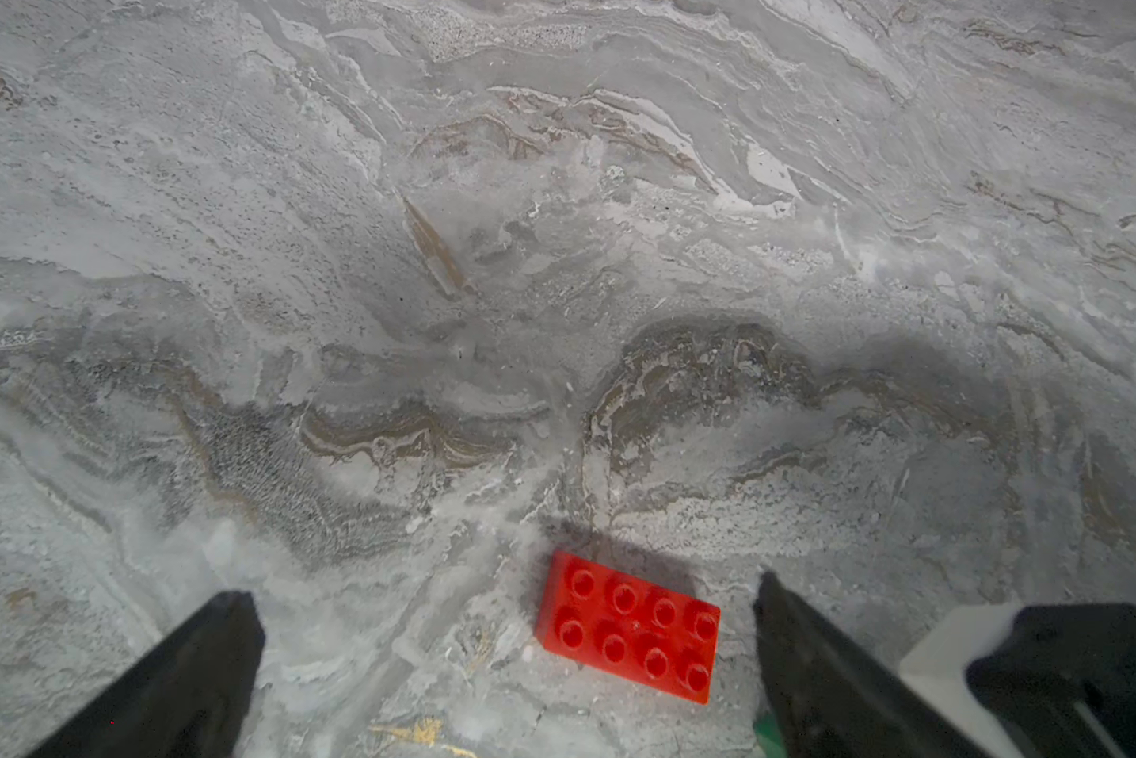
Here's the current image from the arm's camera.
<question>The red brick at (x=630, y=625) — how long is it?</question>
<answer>6.8cm.</answer>
